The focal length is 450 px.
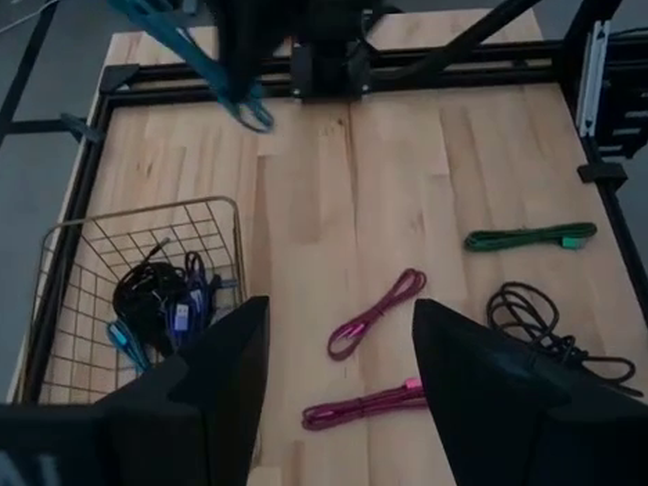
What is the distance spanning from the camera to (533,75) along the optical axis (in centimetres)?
72.1

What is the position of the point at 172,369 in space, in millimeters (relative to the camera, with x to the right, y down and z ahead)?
(-23, 19, 68)

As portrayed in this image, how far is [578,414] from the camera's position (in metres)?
0.058

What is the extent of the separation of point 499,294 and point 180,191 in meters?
0.456

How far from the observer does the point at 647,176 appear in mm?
1682

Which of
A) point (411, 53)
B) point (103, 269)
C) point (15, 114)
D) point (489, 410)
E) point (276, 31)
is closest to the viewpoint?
point (489, 410)

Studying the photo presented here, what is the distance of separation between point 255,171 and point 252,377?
1.964ft

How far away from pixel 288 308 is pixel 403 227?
0.188 m

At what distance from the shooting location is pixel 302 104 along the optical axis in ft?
2.357

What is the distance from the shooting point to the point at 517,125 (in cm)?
68.6

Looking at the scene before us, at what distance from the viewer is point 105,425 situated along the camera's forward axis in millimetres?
35

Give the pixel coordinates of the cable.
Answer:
(191, 50)

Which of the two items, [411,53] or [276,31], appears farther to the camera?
[411,53]

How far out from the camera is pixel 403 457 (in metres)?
0.480

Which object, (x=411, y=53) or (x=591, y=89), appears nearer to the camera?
(x=591, y=89)

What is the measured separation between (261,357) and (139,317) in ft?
1.565

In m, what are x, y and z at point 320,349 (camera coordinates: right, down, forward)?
(-0.005, 0.127, 0.536)

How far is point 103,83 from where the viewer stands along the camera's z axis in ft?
2.384
